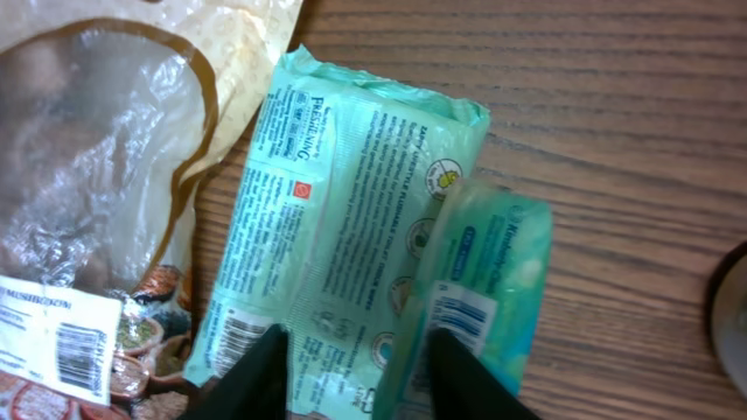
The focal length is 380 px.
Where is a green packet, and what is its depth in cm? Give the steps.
Position in the image: (479, 286)
Edges: (411, 295), (532, 333)
Size in pixels = √((532 - 411)² + (333 - 295)²) = 127 px
True size ≈ 3.0 cm
Distance from the camera = focal length · true size / size in pixels = 380 · 3.0 / 127 = 9.0 cm
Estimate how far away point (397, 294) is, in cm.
11.8
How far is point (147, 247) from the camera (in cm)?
12.6
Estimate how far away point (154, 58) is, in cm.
12.8
